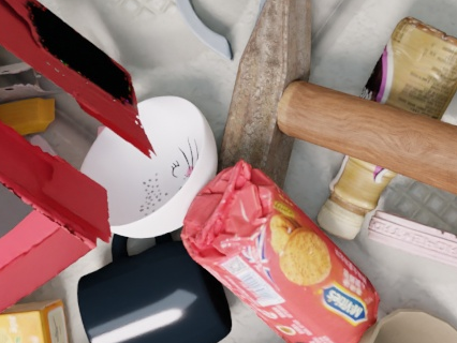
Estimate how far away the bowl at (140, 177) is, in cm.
74.0
